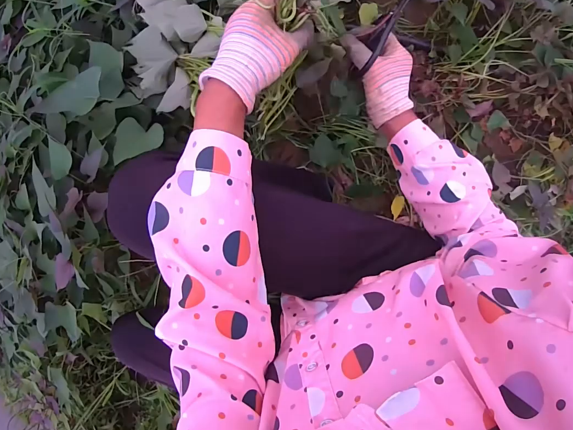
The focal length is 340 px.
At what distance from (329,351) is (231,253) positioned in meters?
0.120

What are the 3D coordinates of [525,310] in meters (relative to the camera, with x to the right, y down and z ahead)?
(0.144, 0.061, 0.163)

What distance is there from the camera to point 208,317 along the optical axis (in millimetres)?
287

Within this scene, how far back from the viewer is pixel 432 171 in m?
0.389

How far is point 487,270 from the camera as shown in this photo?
0.744 feet

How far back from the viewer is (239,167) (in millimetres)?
297

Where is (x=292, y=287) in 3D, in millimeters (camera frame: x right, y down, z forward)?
(7, 105, 490)

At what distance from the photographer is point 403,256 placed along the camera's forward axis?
1.388 feet

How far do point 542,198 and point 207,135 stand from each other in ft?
1.975

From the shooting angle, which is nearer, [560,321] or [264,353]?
[560,321]

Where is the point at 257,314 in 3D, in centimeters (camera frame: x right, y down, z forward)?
(-3.0, 9.2, 30.8)

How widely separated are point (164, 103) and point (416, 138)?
39.1cm

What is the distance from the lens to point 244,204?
0.305 meters

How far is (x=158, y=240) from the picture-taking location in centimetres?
29.7

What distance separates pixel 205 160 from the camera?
0.283 m

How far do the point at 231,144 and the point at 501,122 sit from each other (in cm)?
54.3

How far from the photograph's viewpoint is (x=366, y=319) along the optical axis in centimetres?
27.8

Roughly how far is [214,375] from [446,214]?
322 millimetres

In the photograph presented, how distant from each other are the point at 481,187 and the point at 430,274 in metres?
0.196
